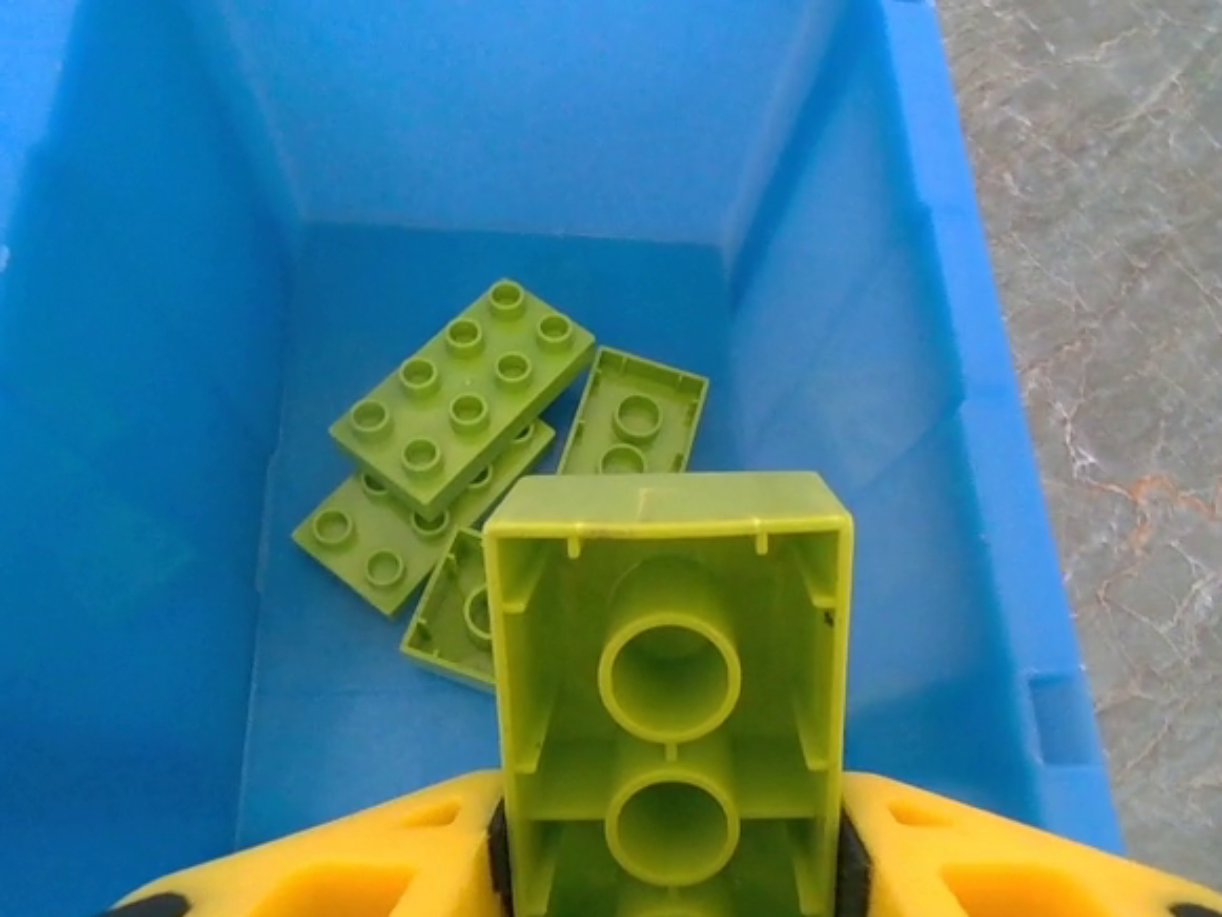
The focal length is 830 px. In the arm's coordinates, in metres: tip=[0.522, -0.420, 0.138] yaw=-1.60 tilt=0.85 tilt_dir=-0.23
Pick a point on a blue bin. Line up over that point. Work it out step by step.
Blue bin: pixel (148, 421)
Going straight down, the gripper lands at: (673, 812)
Offset right in the picture ≈ -0.083 m
Offset up in the picture ≈ 0.066 m
Picture right, in the arm's axes = (cos(yaw), sin(yaw)) = (cos(-1.60), sin(-1.60)) = (-0.029, -1.000)
Picture up, in the arm's axes = (-sin(yaw), cos(yaw)) = (1.000, -0.029)
Move = offset right × picture right + offset up × picture up = -0.083 × (-0.029, -1.000) + 0.066 × (1.000, -0.029) = (0.068, 0.081) m
New position = tip + move = (0.522, -0.420) + (0.068, 0.081) = (0.590, -0.339) m
Length of the move = √(0.068² + 0.081²) = 0.106 m
Lined up already (within 0.02 m)? 0.106 ≥ 0.02, so no
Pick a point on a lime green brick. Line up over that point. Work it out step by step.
Lime green brick: pixel (669, 695)
Going straight down, the gripper lands at: (673, 812)
Offset right in the picture ≈ -0.003 m
Offset up in the picture ≈ 0.011 m
Picture right, in the arm's axes = (cos(yaw), sin(yaw)) = (cos(-1.60), sin(-1.60)) = (-0.029, -1.000)
Picture up, in the arm's axes = (-sin(yaw), cos(yaw)) = (1.000, -0.029)
Move = offset right × picture right + offset up × picture up = -0.003 × (-0.029, -1.000) + 0.011 × (1.000, -0.029) = (0.011, 0.003) m
New position = tip + move = (0.522, -0.420) + (0.011, 0.003) = (0.533, -0.417) m
Length of the move = √(0.011² + 0.003²) = 0.011 m
Lined up already (within 0.02 m)? 0.011 < 0.02, so yes
